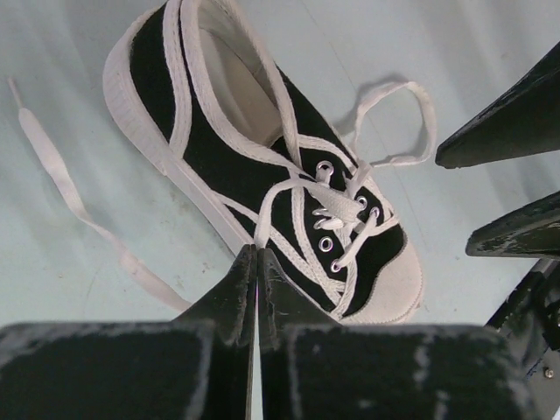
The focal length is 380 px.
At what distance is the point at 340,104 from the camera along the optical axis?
0.292 m

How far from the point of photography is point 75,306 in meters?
0.188

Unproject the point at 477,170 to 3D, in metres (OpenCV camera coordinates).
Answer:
(0.192, -0.039, 0.373)

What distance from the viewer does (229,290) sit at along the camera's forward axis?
0.097 meters

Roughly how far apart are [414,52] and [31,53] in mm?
299

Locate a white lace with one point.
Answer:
(268, 214)

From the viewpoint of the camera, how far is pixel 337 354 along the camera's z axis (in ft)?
0.107

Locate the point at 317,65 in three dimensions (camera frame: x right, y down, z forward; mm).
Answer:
(28, -109, 285)

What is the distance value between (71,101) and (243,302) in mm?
169

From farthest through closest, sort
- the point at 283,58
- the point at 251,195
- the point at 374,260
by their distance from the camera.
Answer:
the point at 283,58
the point at 374,260
the point at 251,195

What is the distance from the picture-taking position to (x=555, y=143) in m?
0.165

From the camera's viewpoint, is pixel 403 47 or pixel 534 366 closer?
pixel 403 47

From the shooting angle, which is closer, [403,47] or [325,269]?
[325,269]

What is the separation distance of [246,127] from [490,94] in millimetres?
321

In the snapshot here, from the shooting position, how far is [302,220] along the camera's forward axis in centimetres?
19.6

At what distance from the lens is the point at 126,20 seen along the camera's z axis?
0.216 metres

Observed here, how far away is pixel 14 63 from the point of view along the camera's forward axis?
185mm

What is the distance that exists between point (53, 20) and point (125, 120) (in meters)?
0.071
